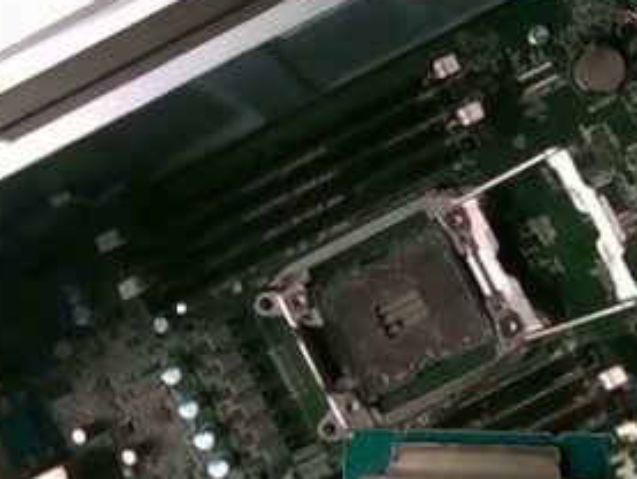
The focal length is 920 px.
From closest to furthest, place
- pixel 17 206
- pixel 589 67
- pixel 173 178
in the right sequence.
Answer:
1. pixel 17 206
2. pixel 589 67
3. pixel 173 178

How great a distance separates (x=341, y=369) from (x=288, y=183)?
77 mm

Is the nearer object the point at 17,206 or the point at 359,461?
the point at 359,461

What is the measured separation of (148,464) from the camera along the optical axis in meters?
0.379

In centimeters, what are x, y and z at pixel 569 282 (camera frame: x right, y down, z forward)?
(10.0, 1.7, 35.7)

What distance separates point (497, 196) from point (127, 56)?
0.182m

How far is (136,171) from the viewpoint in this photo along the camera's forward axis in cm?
36.1

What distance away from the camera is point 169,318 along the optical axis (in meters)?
0.374

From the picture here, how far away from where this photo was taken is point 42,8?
0.405 m

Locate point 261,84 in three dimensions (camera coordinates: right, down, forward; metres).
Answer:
(-0.019, -0.052, 0.306)

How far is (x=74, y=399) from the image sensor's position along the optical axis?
38.3 centimetres

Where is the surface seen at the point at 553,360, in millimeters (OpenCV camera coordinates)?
(92, 48, 354)

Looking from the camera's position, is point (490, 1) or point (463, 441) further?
point (490, 1)

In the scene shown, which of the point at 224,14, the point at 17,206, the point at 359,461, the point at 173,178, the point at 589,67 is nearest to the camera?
the point at 359,461

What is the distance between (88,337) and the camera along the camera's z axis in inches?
15.04

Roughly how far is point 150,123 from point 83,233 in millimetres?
91

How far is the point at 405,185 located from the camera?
0.363 metres

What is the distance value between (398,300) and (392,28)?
108mm

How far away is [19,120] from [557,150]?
17.3 centimetres

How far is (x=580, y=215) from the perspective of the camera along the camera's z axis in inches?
14.03

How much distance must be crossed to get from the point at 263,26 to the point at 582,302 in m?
0.196

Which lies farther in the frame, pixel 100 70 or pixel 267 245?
pixel 267 245

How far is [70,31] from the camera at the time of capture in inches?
15.87
